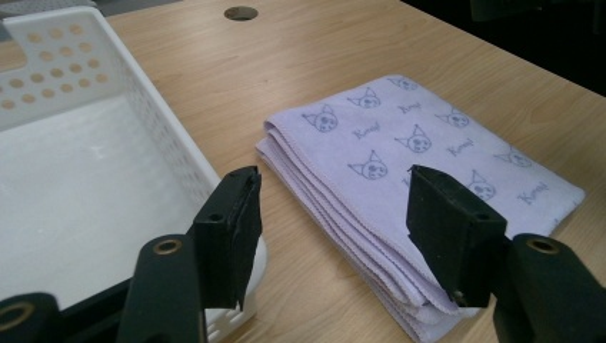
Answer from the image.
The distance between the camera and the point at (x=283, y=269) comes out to 21 cm.
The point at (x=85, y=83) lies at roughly 29 cm from the camera.
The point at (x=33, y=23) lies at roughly 25 cm from the camera.
